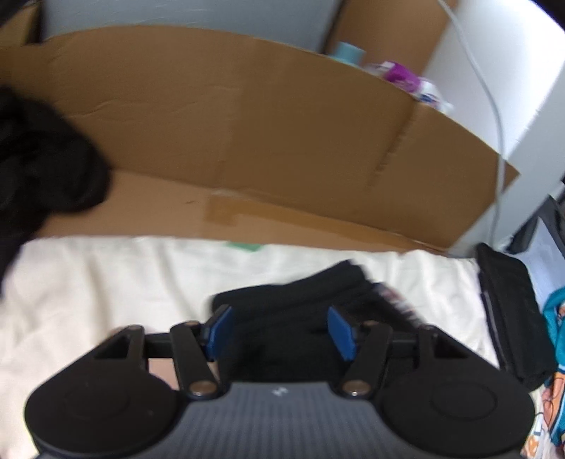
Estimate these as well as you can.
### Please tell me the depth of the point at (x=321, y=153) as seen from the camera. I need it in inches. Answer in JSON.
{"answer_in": 12.4}

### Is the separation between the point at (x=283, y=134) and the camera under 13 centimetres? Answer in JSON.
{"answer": false}

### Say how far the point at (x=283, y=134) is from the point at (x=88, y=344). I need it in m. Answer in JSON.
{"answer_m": 0.308}

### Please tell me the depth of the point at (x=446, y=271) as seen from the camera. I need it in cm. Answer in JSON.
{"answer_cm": 34.9}

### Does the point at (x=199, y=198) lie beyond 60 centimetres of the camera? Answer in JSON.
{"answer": false}

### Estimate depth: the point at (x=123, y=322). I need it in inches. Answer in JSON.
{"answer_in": 7.7}

